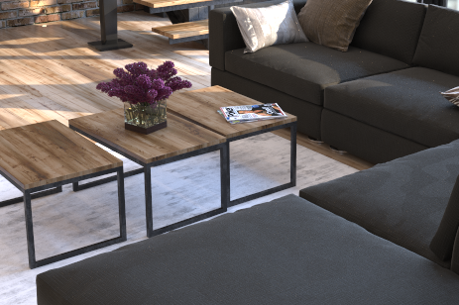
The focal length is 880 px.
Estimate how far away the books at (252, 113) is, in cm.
411.2
